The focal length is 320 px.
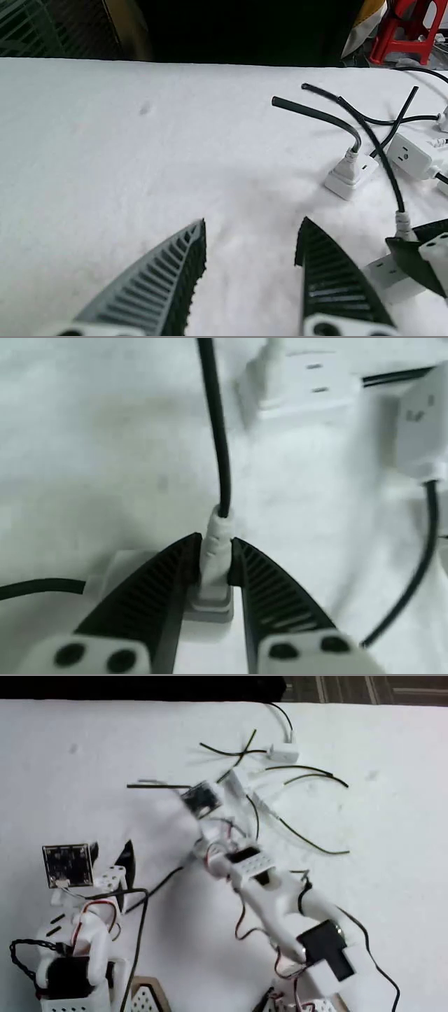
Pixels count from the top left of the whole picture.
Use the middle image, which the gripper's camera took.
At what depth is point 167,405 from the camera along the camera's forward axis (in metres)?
0.159

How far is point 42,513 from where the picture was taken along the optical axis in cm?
14.7

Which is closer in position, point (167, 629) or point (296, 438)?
point (167, 629)

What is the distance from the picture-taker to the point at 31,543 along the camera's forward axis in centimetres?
14.3

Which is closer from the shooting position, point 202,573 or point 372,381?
point 202,573

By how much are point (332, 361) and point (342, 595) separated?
11.8cm

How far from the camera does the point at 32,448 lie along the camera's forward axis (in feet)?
0.498

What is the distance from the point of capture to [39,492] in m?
0.148

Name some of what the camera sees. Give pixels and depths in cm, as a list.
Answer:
- white outlet socket (308, 379): 16.2 cm
- white two-prong plug (210, 594): 12.4 cm

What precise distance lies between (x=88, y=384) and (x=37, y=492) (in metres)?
0.059

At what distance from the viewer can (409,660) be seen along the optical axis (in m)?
0.144

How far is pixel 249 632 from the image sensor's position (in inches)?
3.54

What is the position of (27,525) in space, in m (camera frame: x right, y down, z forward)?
(-0.088, 0.011, 0.145)

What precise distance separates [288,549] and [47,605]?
110mm

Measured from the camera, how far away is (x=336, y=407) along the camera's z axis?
16.1 cm

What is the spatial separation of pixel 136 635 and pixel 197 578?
0.160ft

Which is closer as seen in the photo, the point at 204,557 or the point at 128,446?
the point at 204,557

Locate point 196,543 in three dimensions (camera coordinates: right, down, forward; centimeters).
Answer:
(-1.0, 1.8, 13.5)
